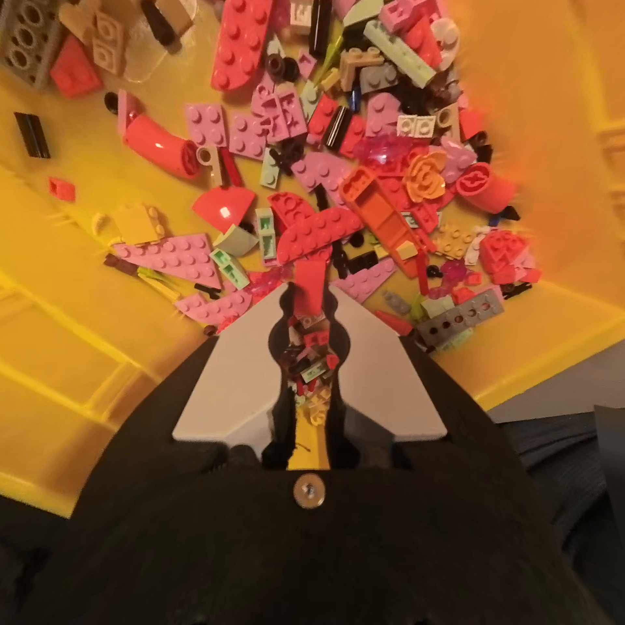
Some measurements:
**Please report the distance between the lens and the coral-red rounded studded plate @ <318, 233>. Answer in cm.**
~13.7 centimetres

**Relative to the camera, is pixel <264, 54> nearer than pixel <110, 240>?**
Yes

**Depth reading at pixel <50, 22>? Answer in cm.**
~10.0 centimetres

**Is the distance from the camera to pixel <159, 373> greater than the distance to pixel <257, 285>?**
No

